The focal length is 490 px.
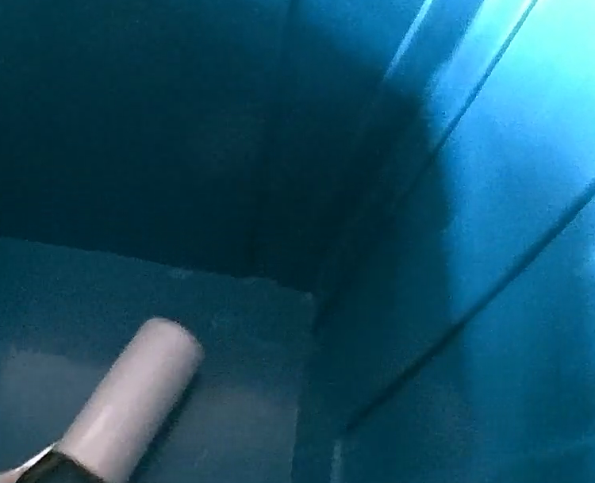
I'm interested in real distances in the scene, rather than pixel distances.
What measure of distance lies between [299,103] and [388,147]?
2.16 inches

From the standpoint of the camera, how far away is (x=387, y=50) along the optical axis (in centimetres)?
23.2

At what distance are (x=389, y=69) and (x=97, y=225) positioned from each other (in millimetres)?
213

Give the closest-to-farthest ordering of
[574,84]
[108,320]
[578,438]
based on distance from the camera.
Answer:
1. [578,438]
2. [574,84]
3. [108,320]

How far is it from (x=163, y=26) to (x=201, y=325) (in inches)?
7.66

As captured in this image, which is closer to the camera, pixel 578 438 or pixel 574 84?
pixel 578 438

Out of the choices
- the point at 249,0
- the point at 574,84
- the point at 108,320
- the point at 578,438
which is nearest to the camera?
the point at 578,438

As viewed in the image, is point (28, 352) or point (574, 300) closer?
point (574, 300)

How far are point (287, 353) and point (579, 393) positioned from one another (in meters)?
0.242

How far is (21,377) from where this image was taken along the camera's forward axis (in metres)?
0.265

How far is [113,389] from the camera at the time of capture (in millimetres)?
246

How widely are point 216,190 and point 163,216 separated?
43 mm

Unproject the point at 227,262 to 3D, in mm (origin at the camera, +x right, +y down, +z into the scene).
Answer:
(-49, 15, 342)

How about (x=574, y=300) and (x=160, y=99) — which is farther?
(x=160, y=99)

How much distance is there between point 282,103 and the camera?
25.8 cm

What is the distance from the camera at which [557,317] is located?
0.118 meters

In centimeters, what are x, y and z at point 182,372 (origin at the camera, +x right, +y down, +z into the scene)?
(-6.7, 7.4, 27.0)

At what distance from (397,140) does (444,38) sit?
0.218ft

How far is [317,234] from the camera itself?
1.055 feet

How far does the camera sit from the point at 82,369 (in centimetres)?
28.0

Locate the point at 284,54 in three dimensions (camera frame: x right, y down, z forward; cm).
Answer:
(-0.6, -9.7, 23.8)

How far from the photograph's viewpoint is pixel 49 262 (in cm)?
32.2

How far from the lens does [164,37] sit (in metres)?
0.231
